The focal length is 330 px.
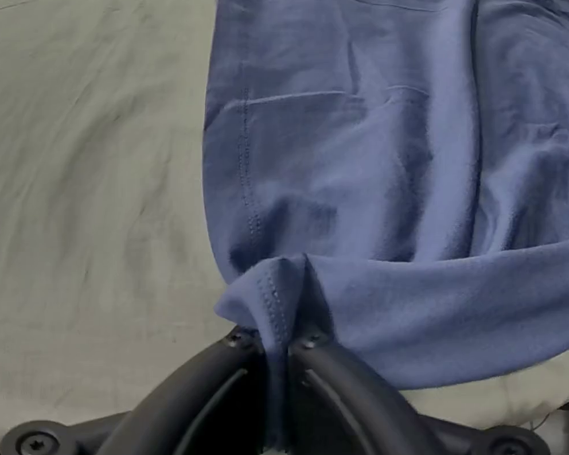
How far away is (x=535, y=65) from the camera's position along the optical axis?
8.18 inches

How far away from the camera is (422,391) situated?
100 millimetres

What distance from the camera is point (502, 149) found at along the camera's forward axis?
151mm

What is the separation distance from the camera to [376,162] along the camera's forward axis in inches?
5.34

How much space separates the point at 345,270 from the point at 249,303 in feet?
0.104

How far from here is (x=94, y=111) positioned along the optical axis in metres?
0.151

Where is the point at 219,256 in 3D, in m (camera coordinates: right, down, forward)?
(-0.024, 0.011, 0.117)

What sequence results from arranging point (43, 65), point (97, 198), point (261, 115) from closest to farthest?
point (97, 198) < point (261, 115) < point (43, 65)

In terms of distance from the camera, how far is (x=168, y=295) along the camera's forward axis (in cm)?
11.3

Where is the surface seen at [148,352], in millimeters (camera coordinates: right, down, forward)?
(-47, 45, 103)

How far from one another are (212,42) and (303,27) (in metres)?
0.064

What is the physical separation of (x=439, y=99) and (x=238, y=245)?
0.141m

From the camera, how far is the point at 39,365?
0.095 metres

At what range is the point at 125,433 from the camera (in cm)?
5.4

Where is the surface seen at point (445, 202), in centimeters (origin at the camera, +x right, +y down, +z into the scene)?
(6.8, -0.9, 12.6)

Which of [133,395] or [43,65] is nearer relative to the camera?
[133,395]

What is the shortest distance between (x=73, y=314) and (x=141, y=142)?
8.4 cm

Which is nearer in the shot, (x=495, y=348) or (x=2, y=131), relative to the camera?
(x=495, y=348)

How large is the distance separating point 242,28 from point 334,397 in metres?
0.203

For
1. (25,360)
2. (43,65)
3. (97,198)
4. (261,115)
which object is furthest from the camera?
(43,65)

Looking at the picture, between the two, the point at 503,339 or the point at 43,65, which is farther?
the point at 43,65

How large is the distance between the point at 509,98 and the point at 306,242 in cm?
18.0

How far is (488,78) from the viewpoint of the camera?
0.185m
